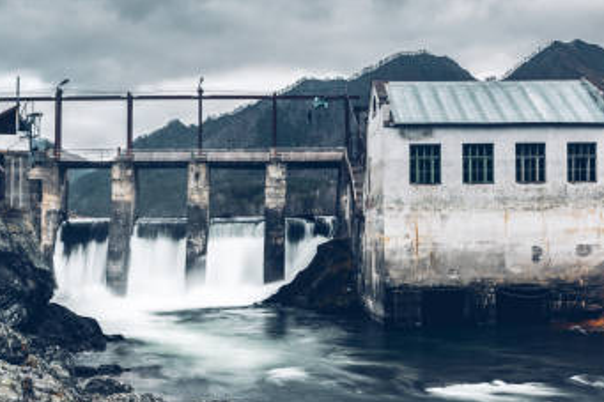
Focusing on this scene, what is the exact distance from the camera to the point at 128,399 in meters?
16.6

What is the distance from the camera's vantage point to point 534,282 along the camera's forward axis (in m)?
36.0

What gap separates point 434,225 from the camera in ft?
118

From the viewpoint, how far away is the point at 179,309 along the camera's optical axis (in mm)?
48688

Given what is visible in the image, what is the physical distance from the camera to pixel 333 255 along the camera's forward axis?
49298 millimetres

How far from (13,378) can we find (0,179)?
138 ft

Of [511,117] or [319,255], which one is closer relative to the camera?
[511,117]

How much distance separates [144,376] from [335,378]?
6.96 m

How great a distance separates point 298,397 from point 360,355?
781 cm

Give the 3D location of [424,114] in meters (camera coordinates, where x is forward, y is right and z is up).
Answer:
(36.91, 6.06, 4.27)

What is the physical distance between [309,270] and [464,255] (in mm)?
15730

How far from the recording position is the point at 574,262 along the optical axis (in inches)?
1415

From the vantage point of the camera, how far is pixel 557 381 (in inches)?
982

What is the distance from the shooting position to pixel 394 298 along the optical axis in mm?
36138

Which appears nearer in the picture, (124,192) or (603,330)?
(603,330)

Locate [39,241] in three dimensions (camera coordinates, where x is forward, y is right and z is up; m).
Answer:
(52.29, -18.26, -2.88)

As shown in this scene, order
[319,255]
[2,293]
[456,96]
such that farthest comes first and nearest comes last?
[319,255] → [456,96] → [2,293]

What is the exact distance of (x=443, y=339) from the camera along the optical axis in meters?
33.7

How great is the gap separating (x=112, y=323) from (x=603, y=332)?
26232 millimetres

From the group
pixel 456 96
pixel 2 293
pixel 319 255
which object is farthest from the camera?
pixel 319 255

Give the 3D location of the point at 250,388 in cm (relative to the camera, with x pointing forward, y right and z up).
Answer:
(2516, -175, -643)

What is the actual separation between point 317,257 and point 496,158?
56.4ft

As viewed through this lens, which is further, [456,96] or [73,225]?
[73,225]
